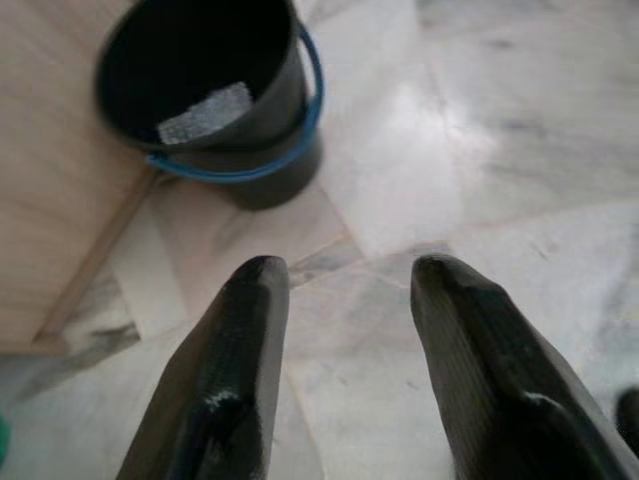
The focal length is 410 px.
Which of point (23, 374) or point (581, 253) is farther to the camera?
point (23, 374)

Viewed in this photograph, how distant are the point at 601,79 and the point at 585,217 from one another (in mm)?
323

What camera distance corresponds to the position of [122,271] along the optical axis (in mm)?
824

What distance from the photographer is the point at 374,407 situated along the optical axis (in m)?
0.60

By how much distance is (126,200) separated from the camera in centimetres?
78.3

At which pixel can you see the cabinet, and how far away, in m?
(50,151), 0.571 m

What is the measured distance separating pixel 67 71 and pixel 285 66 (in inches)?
12.27

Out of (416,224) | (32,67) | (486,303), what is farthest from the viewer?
(416,224)

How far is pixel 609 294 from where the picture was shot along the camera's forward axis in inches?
22.25

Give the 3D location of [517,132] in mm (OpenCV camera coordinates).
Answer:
(331, -183, 682)

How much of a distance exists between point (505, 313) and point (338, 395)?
598 mm

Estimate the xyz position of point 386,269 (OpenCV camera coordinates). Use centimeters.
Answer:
(10.3, 4.7, 65.2)

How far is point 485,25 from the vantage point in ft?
2.58

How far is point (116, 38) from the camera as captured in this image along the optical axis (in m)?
0.56

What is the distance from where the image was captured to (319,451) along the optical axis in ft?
1.99

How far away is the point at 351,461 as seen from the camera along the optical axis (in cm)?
59.0

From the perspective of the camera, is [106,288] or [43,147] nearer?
[43,147]

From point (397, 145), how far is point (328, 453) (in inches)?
20.06
